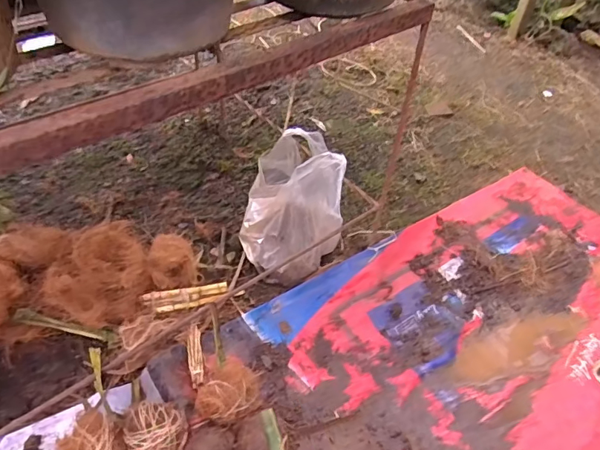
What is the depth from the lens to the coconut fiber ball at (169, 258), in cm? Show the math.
Opposite edges: (172, 233), (172, 289)
Actual size parallel to the image plane ≈ 10.0 cm
Size in the image = 289 - 233 = 56 px
Focal length ≈ 460 px
Depth = focal length × actual size / size in the image = 460 × 10.0 / 56 = 82.1 cm
